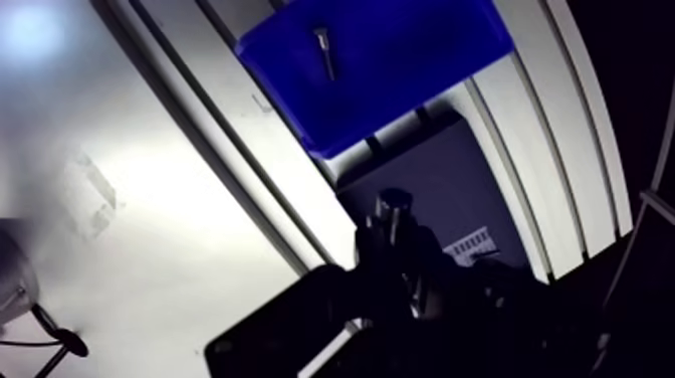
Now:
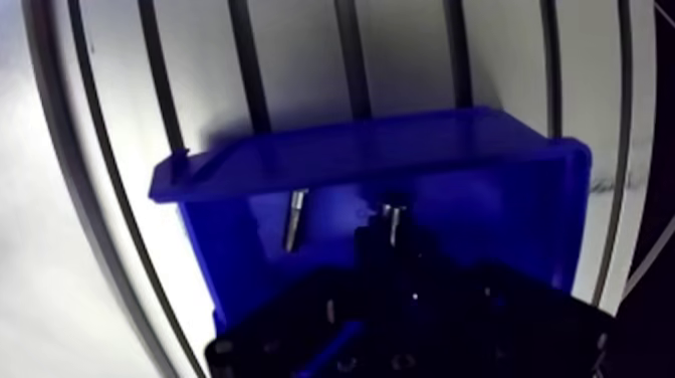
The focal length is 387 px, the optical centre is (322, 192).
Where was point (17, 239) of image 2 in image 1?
[136, 193]
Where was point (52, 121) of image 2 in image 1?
[148, 79]
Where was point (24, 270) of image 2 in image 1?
[147, 220]
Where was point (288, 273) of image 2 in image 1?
[341, 102]
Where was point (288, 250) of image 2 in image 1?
[333, 80]
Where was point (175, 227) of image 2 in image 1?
[256, 109]
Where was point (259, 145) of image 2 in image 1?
[289, 17]
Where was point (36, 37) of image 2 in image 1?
[118, 34]
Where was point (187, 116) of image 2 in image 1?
[240, 31]
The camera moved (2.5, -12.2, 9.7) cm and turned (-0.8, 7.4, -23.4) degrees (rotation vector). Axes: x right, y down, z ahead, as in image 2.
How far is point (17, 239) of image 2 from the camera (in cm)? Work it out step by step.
Match in image 1: (136, 193)
Lens distortion: too large to triangulate
Depth ≈ 22.6 cm
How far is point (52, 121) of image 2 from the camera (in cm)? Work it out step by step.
Match in image 1: (148, 79)
Lens distortion: too large to triangulate
Depth ≈ 18.7 cm
